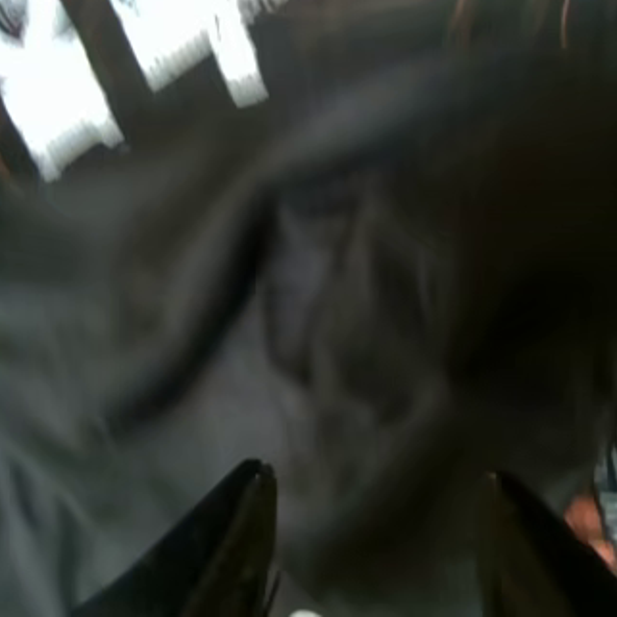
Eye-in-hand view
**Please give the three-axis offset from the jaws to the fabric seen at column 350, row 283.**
Shift 0.6 cm to the left, 0.7 cm up and 5.7 cm forward.

